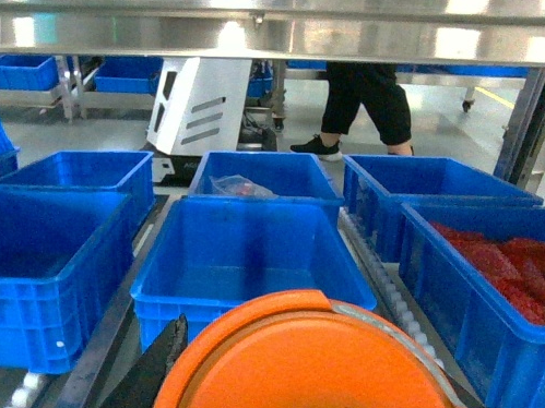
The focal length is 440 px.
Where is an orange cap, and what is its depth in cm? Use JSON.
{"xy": [316, 398], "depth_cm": 6.4}
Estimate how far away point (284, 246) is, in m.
0.967
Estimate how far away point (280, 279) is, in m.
0.943
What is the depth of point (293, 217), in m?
0.943
